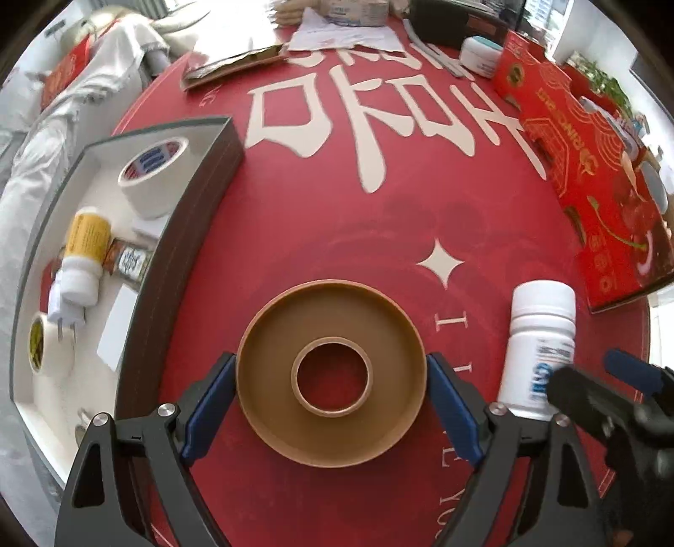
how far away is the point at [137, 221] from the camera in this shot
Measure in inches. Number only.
5.8
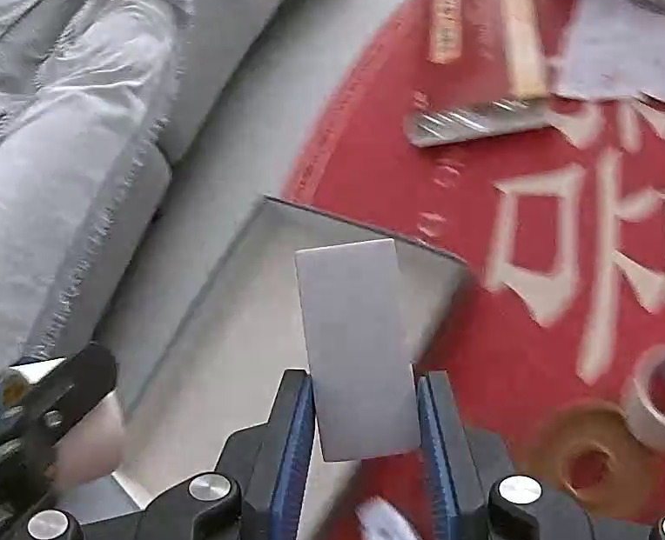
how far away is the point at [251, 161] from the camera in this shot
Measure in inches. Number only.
52.1
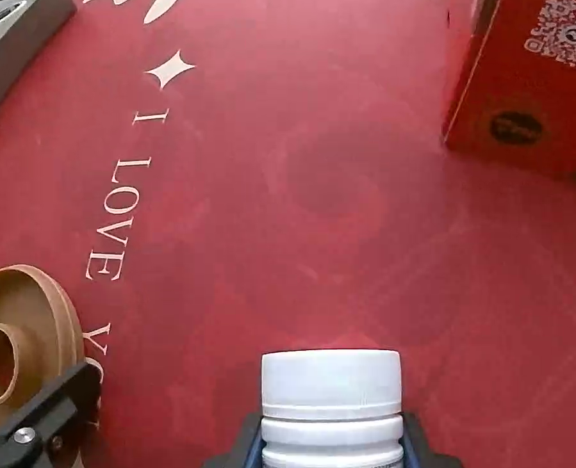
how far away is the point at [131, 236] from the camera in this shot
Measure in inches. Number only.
6.1
